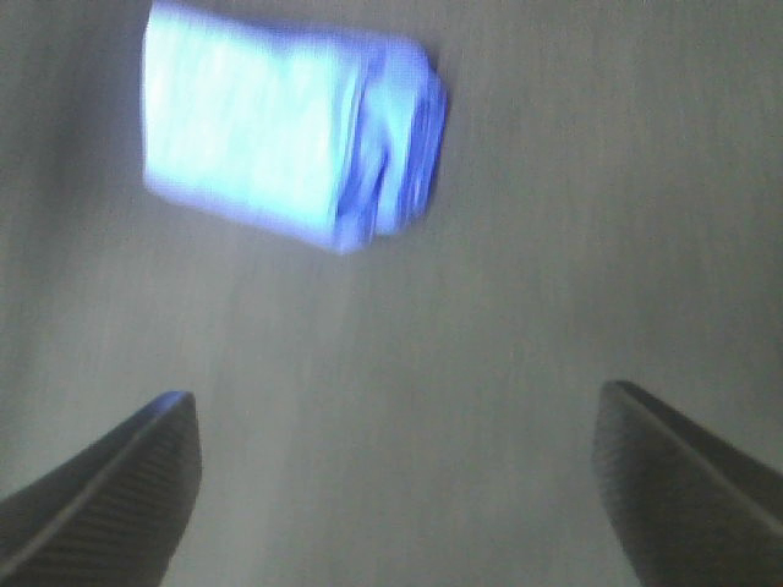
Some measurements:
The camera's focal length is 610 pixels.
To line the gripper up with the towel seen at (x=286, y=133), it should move 5.4 centimeters to the left and 2.2 centimeters up.
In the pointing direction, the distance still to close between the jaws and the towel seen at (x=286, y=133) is 25.0 centimeters.
